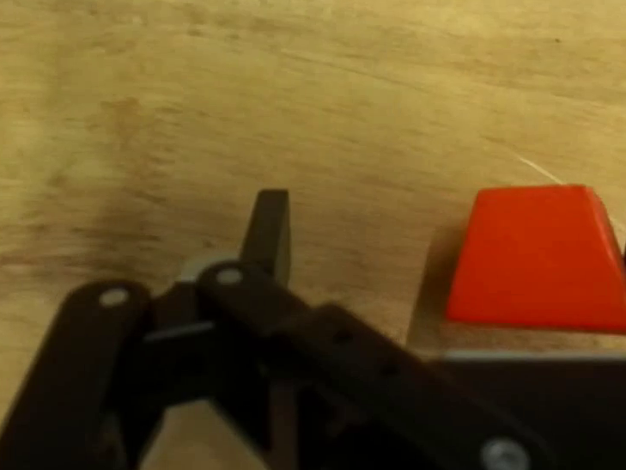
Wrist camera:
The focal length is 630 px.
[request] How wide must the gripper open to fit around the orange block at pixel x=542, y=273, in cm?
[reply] ~3.5 centimeters.
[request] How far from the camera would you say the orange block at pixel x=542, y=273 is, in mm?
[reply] ~141 millimeters.
